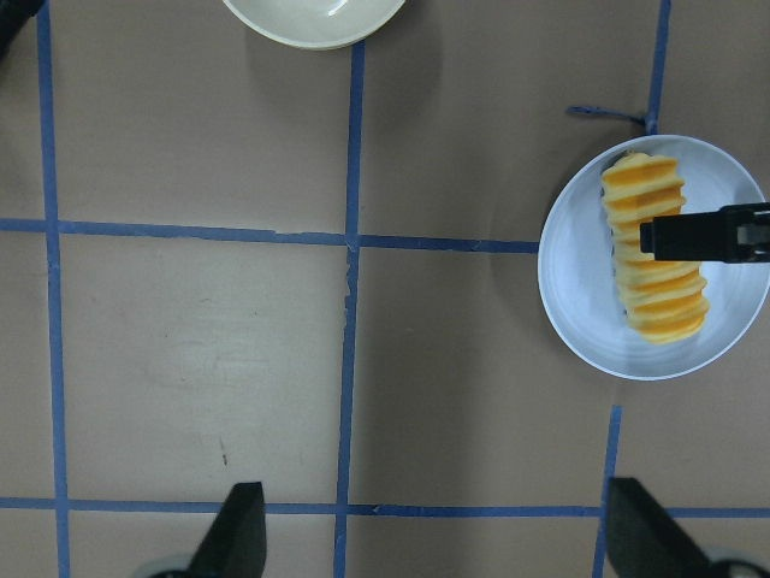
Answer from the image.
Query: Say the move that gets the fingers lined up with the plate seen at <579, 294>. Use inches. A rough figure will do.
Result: 6 right / 1 up
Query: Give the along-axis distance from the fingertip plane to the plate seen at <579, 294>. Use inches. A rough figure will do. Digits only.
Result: 13
